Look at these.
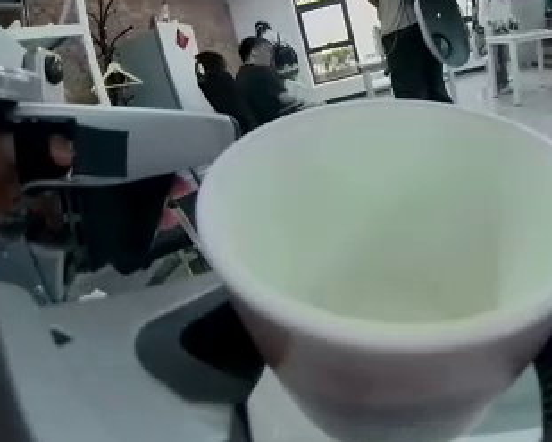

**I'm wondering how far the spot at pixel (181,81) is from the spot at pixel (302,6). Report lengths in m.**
Approximately 3.16m.

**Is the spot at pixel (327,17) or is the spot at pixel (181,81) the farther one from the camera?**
The spot at pixel (327,17).

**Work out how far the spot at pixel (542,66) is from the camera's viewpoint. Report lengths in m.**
Approximately 1.68m.

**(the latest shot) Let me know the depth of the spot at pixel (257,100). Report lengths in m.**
Approximately 1.79m.

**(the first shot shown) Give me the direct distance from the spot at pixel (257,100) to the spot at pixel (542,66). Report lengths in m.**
Approximately 3.18m.

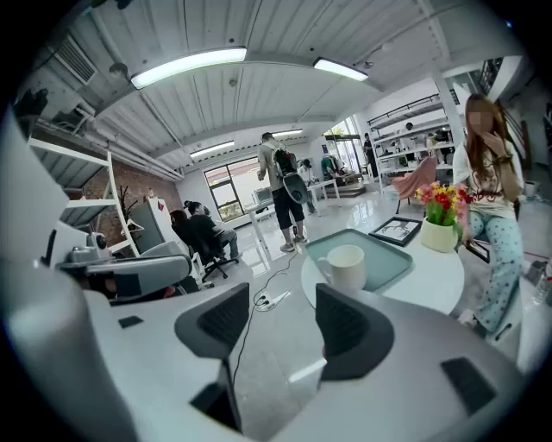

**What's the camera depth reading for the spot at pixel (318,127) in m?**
Approximately 4.22m.

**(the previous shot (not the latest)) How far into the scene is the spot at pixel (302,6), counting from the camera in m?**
Approximately 3.73m.

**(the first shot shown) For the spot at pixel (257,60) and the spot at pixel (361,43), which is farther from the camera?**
The spot at pixel (361,43).

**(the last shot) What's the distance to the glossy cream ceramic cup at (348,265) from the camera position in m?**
Approximately 0.23m.

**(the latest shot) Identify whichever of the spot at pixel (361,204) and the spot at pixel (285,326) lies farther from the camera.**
The spot at pixel (361,204).

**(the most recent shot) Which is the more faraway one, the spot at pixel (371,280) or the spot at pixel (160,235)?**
The spot at pixel (160,235).

